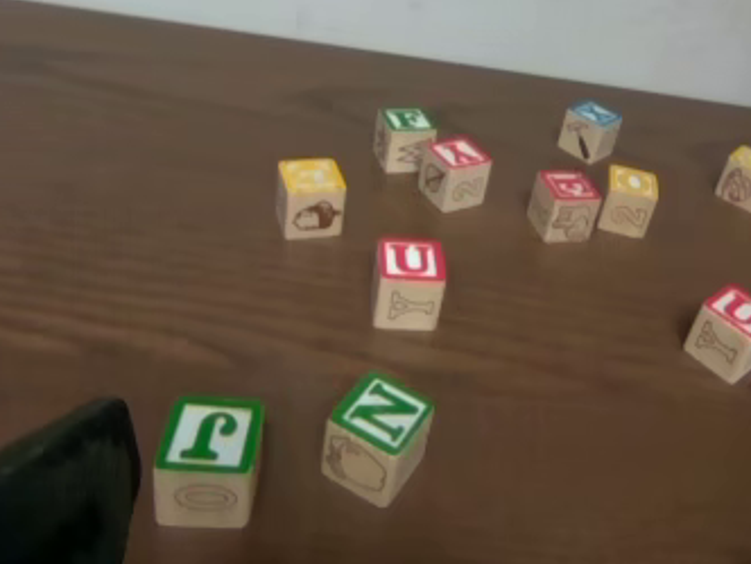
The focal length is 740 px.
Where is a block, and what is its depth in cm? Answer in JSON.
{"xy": [378, 426], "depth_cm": 25.9}
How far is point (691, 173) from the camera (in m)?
0.53
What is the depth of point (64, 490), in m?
0.08
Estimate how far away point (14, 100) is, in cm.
44.5
